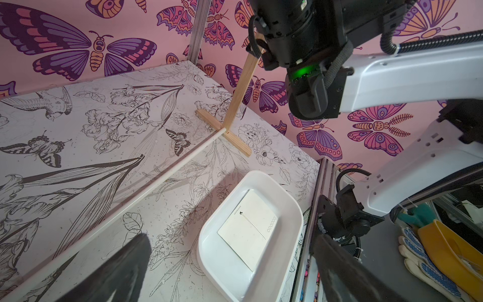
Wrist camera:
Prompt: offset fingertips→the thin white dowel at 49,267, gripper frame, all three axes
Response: 0.264 meters left, 0.166 meters down, 0.081 meters forward.

